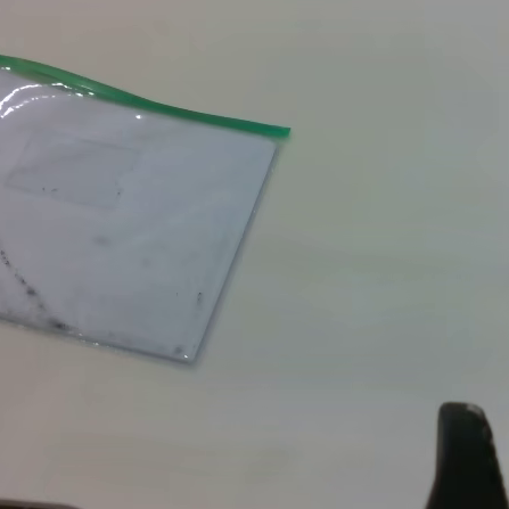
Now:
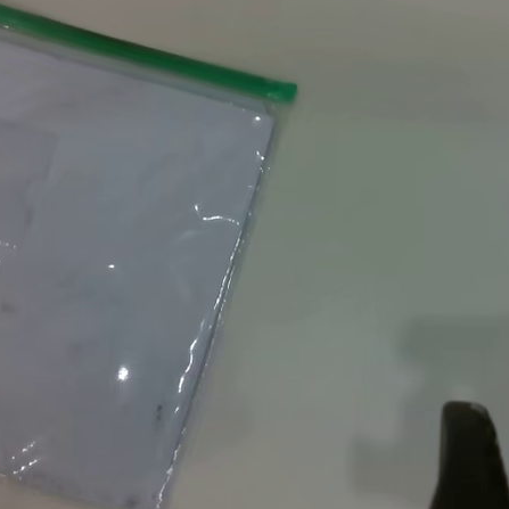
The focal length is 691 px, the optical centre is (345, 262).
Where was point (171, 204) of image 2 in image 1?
[210, 186]
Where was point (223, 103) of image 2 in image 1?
[244, 137]
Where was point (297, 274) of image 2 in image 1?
[290, 223]
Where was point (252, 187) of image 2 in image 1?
[261, 178]
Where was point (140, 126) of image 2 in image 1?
[193, 148]
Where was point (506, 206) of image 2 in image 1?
[418, 189]
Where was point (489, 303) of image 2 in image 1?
[411, 238]
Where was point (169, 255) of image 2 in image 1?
[208, 213]
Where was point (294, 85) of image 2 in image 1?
[289, 128]
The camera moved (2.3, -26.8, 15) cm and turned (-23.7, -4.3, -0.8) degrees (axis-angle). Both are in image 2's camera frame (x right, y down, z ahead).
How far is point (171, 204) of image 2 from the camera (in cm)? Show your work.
Same point in image 1: (210, 186)
Lens distortion: small
Without the rotation = (210, 186) rotated by (23.7, 4.3, 0.8) degrees = (252, -135)
Shift in y = -135 - 204 = -339 px
Pixels from centre = -135 - 262 = -397 px
Depth = (focal length * move down - pixels from centre * move ahead) / shift = (691 * (-26.8) - (-397) * 15) / (-339) = (-18518.8 - (-5955)) / (-339) = -12563.8 / (-339) = 37.1 cm
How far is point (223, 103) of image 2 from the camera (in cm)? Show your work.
Same point in image 1: (244, 137)
Lens distortion: small
Without the rotation = (244, 137) rotated by (23.7, 4.3, 0.8) degrees = (288, -202)
Shift in y = -202 - 103 = -305 px
Pixels from centre = -202 - 262 = -464 px
Depth = (focal length * move down - pixels from centre * move ahead) / shift = (691 * (-26.8) - (-464) * 15) / (-305) = (-18518.8 - (-6960)) / (-305) = -11558.8 / (-305) = 37.9 cm
